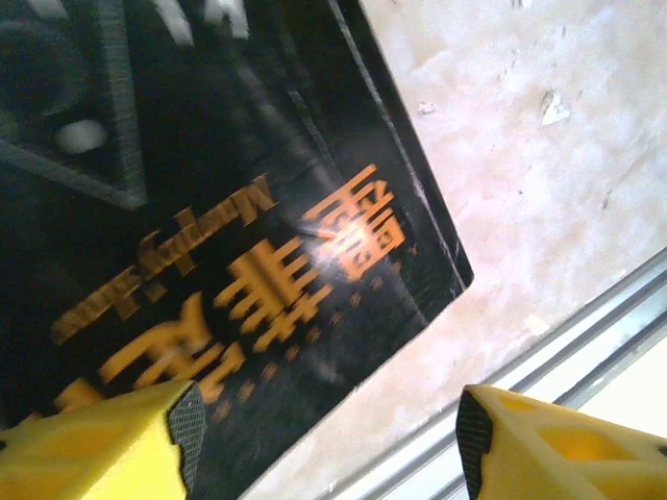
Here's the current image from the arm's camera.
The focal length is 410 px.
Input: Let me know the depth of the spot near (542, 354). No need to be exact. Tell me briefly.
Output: Its depth is about 0.20m.
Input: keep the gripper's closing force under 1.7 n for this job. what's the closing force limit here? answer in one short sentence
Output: the closing force should stay under 1.7 n.
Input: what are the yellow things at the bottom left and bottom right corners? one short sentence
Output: they're the gripper's fingers.
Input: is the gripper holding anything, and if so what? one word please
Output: nothing
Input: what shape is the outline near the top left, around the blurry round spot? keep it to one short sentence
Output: it looks like part of a triangle.
